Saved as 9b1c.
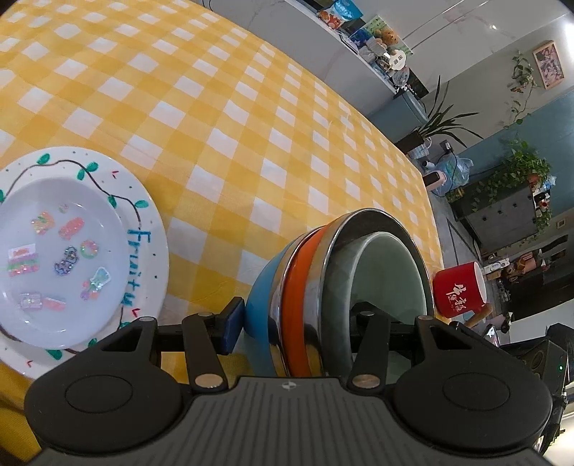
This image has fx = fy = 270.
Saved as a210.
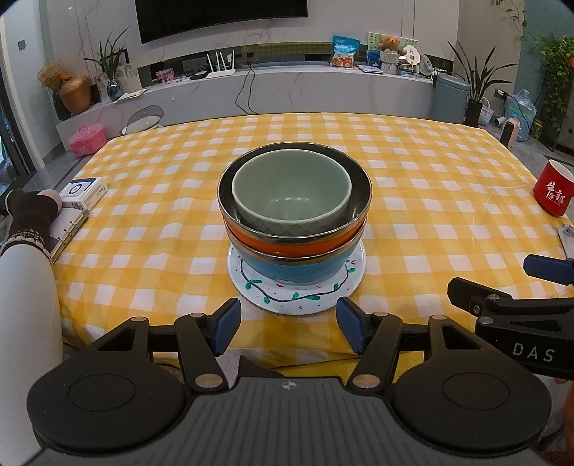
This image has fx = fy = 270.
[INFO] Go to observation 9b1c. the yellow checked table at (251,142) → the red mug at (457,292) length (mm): 386
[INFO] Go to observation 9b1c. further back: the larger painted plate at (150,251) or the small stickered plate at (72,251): larger painted plate
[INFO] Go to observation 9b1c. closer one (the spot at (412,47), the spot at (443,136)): spot at (412,47)
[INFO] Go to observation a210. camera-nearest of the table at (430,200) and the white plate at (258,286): white plate
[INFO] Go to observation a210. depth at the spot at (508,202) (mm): 357
